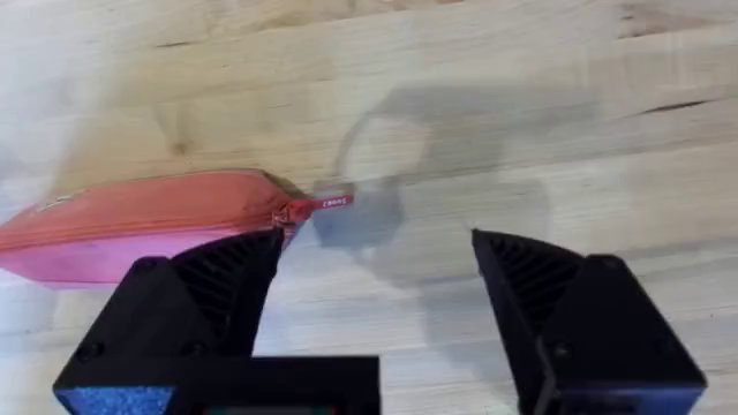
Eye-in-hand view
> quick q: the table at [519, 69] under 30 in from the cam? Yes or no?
yes
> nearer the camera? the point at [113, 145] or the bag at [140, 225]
the bag at [140, 225]
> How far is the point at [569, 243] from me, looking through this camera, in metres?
0.354 m
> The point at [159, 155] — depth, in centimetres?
35.8 cm
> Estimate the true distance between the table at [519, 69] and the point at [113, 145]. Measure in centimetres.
34.4 cm
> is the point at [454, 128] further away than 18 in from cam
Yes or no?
no
